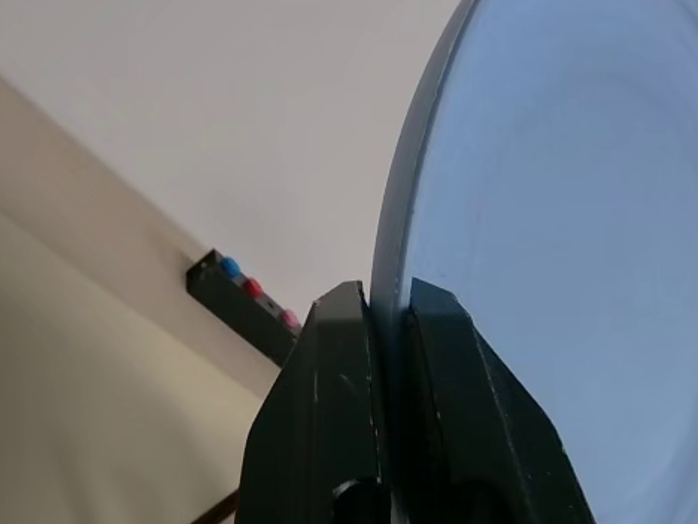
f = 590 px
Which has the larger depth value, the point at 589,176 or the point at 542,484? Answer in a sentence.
Of the point at 589,176 and the point at 542,484, the more remote from the camera is the point at 589,176.
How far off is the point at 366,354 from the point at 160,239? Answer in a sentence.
The distance of the point at 160,239 from the point at 366,354 is about 569 mm.
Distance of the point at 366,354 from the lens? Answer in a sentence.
Seen from the camera, the point at 366,354 lies at a depth of 73 mm.
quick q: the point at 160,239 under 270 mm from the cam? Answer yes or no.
No.
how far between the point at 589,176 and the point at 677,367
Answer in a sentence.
A straight line from the point at 589,176 to the point at 677,367 would be 74 mm long.
